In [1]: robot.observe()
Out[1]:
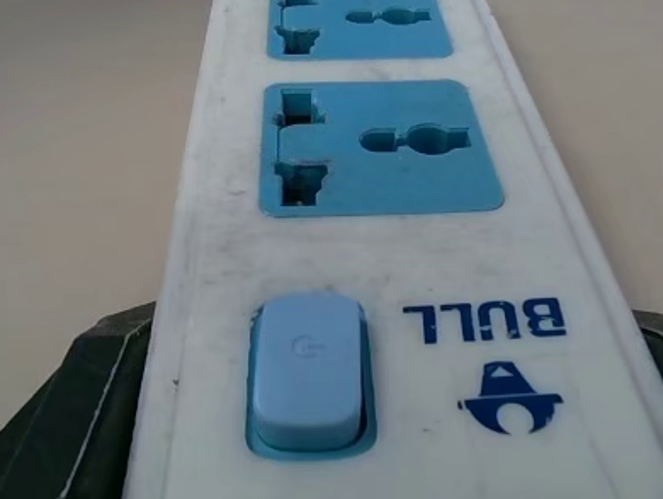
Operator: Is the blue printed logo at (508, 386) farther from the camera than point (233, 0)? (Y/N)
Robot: N.
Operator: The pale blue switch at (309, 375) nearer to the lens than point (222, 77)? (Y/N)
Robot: Y.
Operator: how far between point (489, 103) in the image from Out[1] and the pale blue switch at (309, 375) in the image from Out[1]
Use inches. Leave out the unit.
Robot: 2.4
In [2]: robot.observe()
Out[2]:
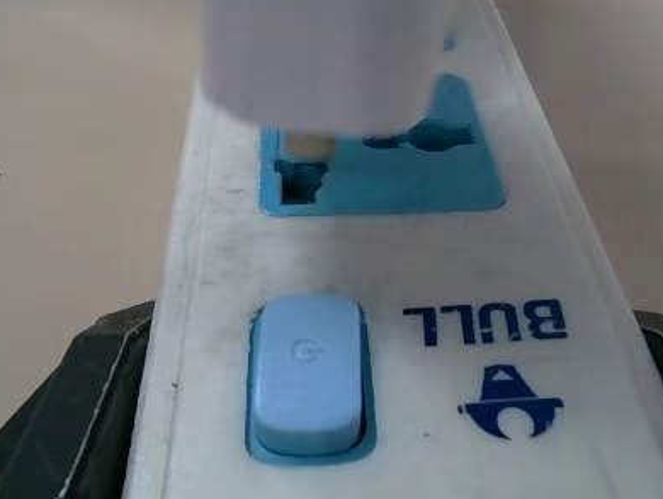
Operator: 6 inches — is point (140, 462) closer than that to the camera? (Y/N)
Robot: Y.
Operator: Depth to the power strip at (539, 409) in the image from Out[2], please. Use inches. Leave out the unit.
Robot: 2.6
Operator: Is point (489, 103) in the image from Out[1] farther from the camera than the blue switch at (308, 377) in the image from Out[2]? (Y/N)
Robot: Y.
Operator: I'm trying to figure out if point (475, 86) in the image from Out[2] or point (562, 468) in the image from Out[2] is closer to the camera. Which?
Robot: point (562, 468) in the image from Out[2]
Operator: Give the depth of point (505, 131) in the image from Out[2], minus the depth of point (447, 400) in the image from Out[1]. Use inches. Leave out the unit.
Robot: 1.3
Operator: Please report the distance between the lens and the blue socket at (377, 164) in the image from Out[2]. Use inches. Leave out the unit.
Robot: 3.7
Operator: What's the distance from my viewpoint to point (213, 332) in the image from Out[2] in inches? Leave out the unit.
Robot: 2.8
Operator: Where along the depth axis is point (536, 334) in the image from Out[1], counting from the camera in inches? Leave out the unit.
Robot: 2.8
